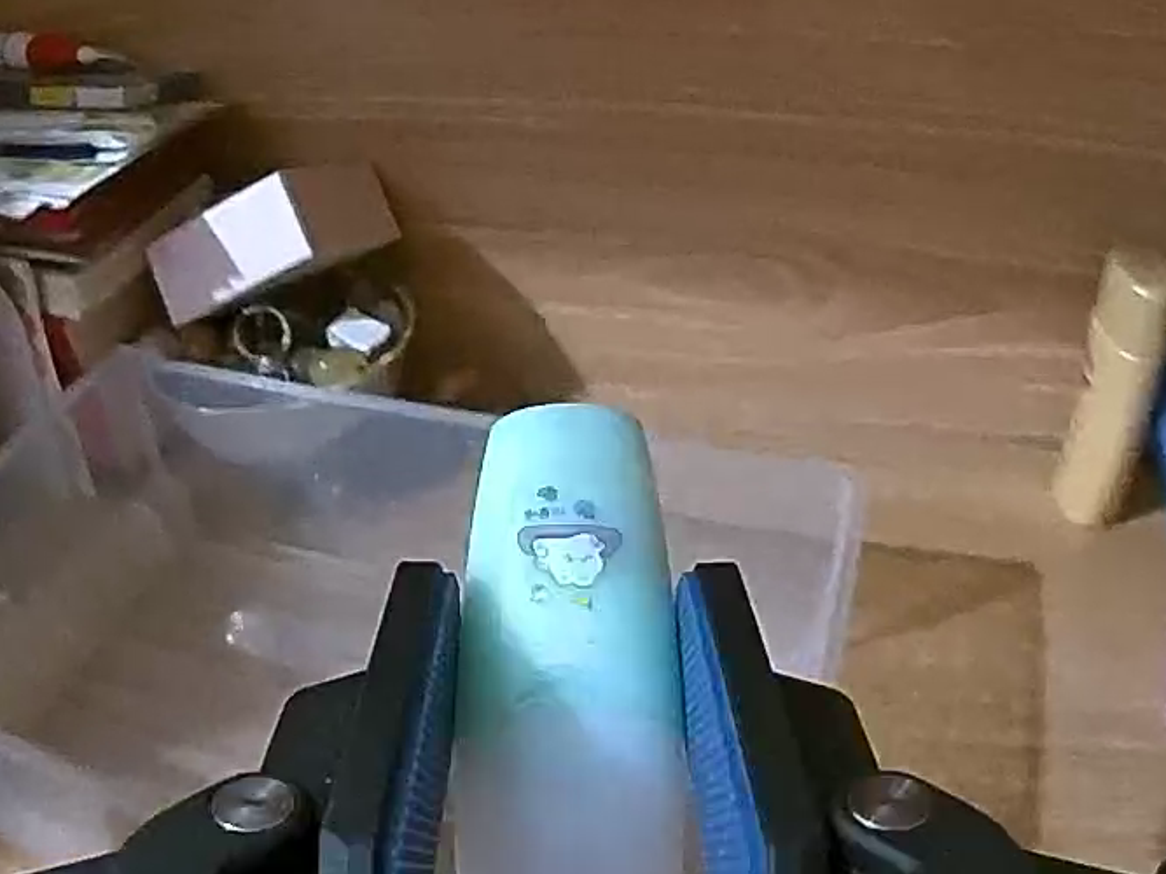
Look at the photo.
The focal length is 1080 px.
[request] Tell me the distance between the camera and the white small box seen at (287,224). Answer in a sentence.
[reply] From the viewpoint of this photo, the white small box seen at (287,224) is 372mm away.
